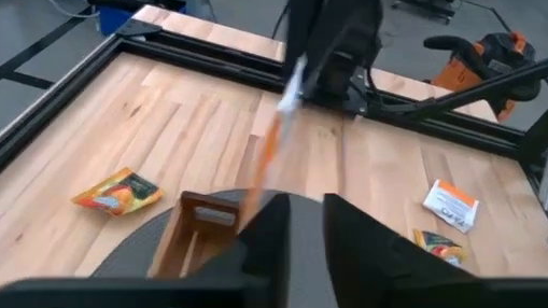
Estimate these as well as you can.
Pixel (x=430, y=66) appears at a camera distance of 106.2 inches.
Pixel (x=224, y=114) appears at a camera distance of 20.8 inches.
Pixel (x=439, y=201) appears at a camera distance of 19.4 inches.
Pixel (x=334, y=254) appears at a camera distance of 3.5 inches.
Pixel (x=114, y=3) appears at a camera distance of 76.2 inches.
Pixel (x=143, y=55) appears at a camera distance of 23.0 inches.
